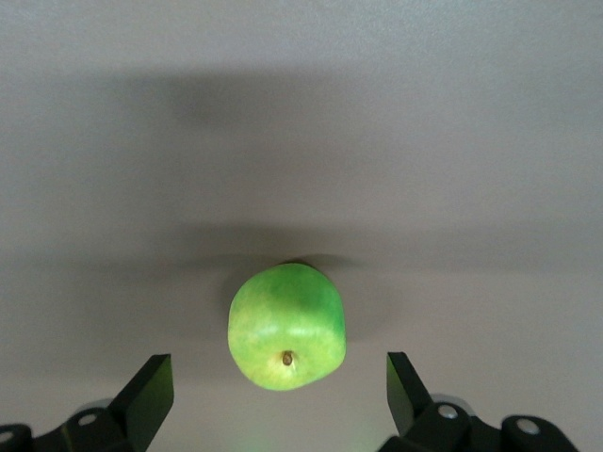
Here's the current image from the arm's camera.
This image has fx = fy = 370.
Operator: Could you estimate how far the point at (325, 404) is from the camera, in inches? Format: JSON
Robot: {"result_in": 13.4}
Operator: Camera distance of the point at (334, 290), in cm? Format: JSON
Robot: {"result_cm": 25.4}
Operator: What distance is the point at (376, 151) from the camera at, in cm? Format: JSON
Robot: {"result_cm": 22.8}
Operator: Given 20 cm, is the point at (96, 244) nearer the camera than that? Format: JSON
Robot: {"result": false}
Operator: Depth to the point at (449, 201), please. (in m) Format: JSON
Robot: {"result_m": 0.240}
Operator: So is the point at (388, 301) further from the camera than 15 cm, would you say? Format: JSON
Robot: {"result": true}
